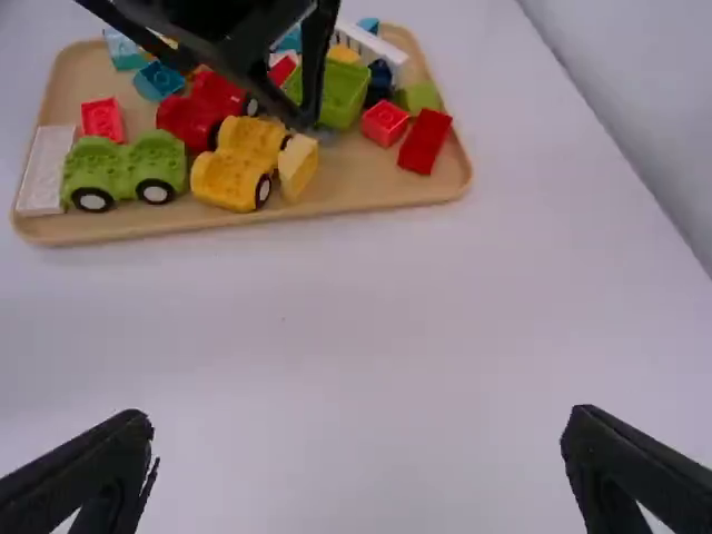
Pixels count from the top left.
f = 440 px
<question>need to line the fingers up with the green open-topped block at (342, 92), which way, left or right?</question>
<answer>left</answer>
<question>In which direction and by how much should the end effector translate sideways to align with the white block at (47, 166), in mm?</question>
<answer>left by 262 millimeters</answer>
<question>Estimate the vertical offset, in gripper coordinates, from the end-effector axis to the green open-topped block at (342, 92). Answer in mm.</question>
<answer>up by 47 millimeters</answer>
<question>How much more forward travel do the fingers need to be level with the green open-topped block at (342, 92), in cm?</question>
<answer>approx. 35.8 centimeters</answer>
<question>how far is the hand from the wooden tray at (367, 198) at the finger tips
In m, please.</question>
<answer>approx. 0.297 meters</answer>
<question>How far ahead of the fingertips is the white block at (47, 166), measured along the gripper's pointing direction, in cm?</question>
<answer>approx. 29.3 centimeters</answer>
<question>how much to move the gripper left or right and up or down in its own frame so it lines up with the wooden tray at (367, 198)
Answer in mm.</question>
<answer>right by 7 millimeters, down by 34 millimeters</answer>
